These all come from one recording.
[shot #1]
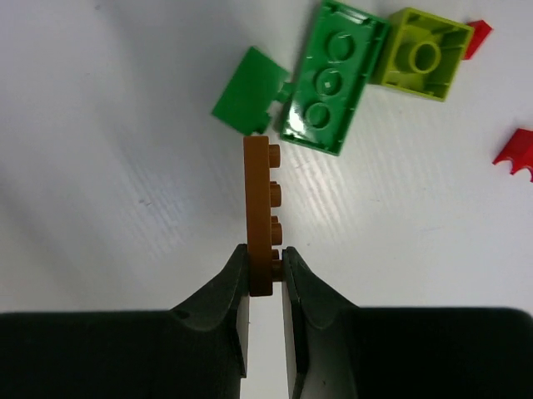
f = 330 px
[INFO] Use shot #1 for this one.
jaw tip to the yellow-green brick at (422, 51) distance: 4.4 inches
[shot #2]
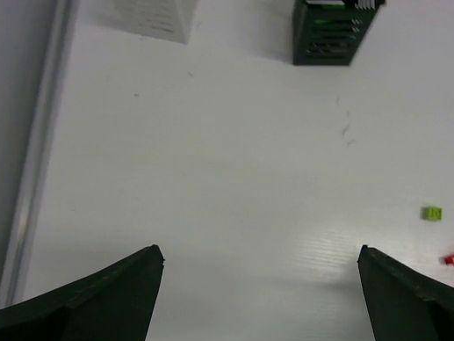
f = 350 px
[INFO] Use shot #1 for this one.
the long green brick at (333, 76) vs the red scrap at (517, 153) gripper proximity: The long green brick
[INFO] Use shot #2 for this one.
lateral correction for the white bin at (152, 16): Left
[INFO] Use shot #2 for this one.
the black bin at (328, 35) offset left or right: 2.7 inches to the right
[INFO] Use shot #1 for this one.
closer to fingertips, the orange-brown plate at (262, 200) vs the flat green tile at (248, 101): The orange-brown plate
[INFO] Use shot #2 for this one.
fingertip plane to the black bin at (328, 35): 12.1 inches
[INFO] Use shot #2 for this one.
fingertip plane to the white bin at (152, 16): 13.3 inches
